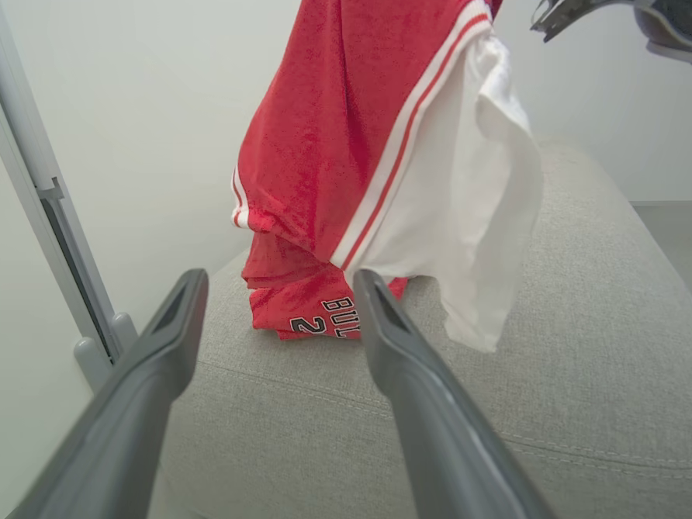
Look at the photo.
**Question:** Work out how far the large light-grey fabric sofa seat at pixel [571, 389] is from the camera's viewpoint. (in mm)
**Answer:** 280 millimetres

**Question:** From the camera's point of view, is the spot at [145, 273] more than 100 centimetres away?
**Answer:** No

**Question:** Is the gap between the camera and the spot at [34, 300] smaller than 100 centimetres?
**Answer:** Yes

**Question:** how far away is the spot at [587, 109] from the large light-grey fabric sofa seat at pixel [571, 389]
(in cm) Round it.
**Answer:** 107 centimetres

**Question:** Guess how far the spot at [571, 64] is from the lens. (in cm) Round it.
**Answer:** 105 centimetres

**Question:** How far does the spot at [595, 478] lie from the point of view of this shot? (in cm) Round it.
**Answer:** 25 centimetres

